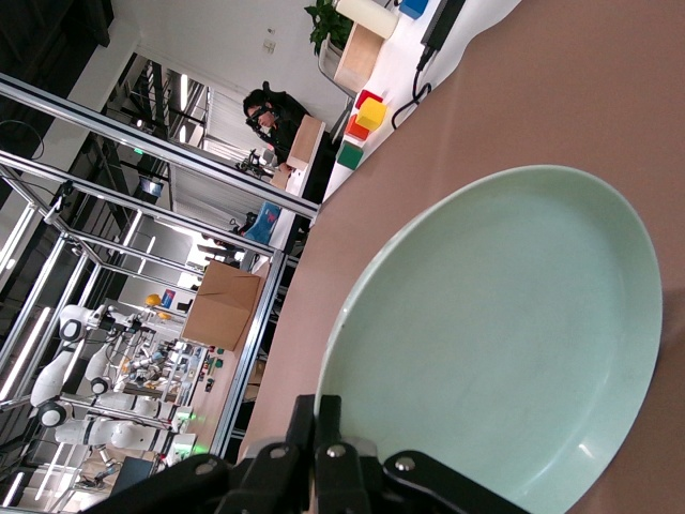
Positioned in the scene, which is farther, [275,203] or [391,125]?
[275,203]

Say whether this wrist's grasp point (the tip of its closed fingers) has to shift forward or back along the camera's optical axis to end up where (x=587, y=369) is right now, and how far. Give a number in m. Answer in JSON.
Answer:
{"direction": "forward", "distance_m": 0.037}

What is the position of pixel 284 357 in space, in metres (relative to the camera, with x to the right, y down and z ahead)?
(-0.142, 0.220, 0.955)

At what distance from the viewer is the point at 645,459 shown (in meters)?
0.201

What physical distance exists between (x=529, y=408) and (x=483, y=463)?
0.034 meters

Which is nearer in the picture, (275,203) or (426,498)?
(426,498)

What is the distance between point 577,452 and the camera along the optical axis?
20.4 centimetres

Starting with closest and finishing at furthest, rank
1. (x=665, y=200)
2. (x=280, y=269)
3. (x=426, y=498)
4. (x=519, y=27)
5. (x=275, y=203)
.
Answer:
(x=426, y=498) → (x=665, y=200) → (x=519, y=27) → (x=275, y=203) → (x=280, y=269)

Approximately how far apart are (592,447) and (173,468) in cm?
19.3

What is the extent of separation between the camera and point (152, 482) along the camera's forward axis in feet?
0.339

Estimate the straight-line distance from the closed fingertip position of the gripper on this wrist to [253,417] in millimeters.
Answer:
950

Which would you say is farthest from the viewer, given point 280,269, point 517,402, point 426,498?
point 280,269

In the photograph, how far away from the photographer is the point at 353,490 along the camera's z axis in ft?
0.303

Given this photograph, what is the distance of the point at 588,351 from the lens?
19.9 cm

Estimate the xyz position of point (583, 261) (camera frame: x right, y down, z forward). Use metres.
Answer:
(0.105, 0.000, 0.181)

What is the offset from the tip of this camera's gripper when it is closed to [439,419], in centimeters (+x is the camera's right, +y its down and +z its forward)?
(5.1, 0.6, 1.5)

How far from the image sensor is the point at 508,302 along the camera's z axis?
178 mm

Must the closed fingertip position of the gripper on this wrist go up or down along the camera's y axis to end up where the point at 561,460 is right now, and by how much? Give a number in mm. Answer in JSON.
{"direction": "down", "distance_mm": 37}

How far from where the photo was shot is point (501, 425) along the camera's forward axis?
19.4 cm

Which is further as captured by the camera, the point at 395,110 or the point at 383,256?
the point at 395,110

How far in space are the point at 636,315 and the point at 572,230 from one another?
0.060m

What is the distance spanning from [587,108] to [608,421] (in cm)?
24.3

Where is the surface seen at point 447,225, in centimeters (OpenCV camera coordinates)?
(3.7, -1.3, 15.1)

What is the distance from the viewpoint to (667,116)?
0.257 meters

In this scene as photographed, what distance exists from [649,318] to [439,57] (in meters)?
0.632

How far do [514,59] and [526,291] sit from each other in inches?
15.05

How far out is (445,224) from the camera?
0.151m
